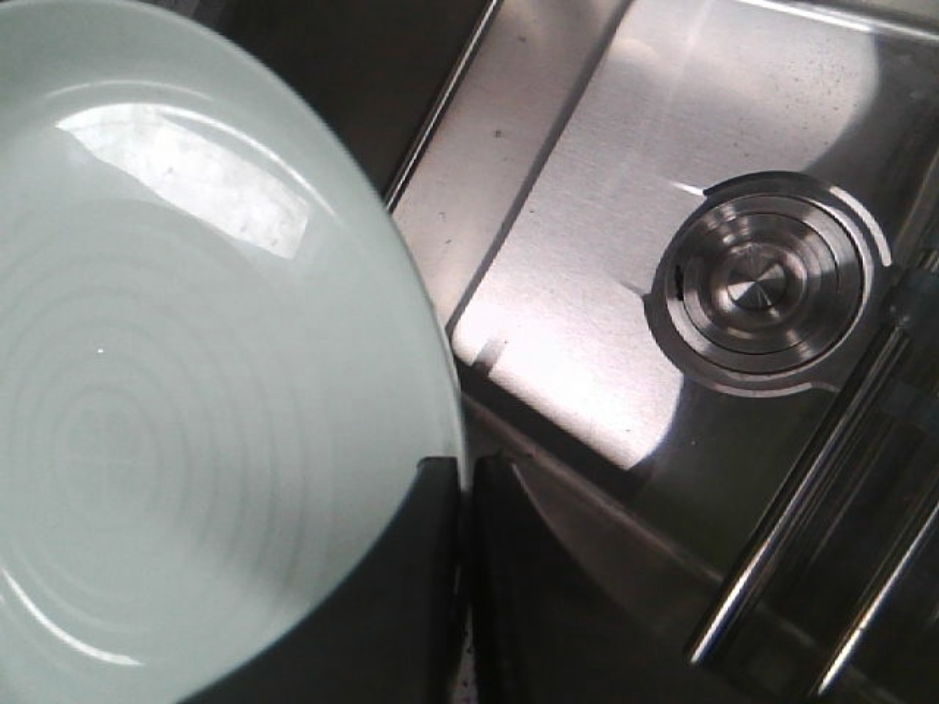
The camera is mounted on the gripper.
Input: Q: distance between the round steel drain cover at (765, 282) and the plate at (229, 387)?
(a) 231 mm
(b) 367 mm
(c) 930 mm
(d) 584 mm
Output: b
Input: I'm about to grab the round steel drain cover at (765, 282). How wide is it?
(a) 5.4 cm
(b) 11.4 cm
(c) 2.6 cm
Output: b
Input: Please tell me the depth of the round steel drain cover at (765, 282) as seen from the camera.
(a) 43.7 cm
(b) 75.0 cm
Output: a
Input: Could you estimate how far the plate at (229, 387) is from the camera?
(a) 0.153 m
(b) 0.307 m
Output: a
